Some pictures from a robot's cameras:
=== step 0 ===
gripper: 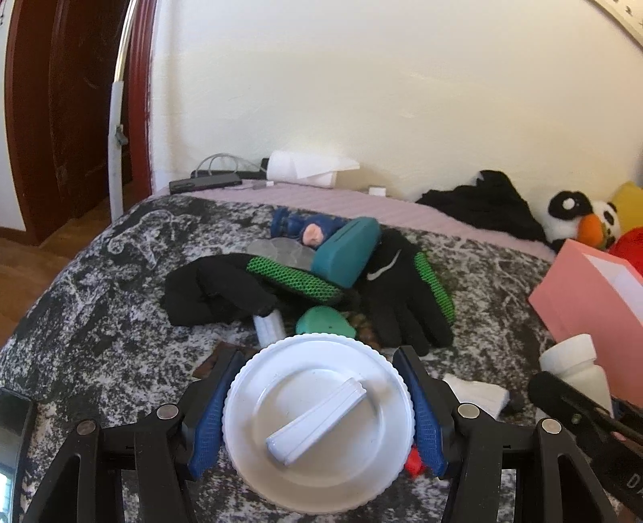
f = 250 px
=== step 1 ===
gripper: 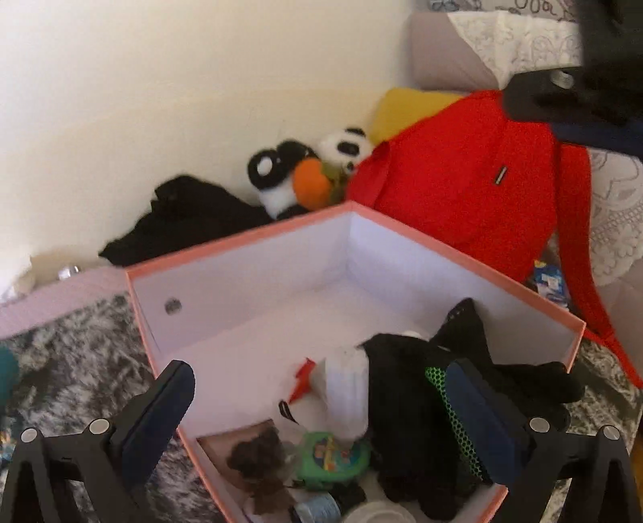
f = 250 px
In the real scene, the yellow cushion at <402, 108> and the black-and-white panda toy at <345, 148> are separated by 22.5cm, point to point.
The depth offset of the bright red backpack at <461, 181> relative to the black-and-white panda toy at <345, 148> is -20.3cm.
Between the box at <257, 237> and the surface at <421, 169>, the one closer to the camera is the box at <257, 237>.
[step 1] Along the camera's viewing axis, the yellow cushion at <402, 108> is 63.4cm out.
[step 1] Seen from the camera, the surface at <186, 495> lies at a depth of 17.8cm.
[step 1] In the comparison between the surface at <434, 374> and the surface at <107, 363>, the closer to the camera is the surface at <434, 374>.
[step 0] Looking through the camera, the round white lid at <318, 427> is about 7.6cm away.
